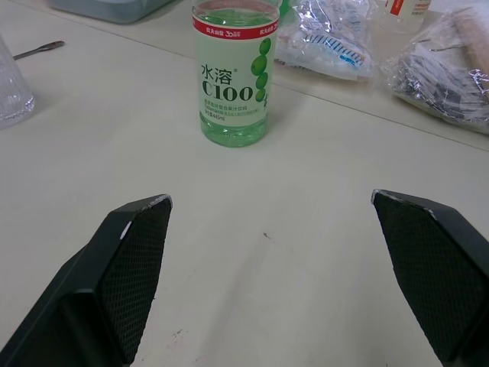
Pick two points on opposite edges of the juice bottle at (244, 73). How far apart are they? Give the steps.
Actual size ≈ 5.6 cm
Edges: (198, 73), (270, 73)
Size in the image = 270 − 198 = 72 px
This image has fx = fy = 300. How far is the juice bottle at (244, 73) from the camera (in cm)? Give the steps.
Depth = focal length × actual size ÷ size in the image = 300 × 5.6 ÷ 72 = 23.3 cm
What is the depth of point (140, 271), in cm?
7.5
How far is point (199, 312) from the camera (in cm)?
16.6
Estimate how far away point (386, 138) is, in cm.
28.2
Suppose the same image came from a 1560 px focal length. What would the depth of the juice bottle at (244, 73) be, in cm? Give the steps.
Depth = focal length × actual size ÷ size in the image = 1560 × 5.6 ÷ 72 = 121.3 cm
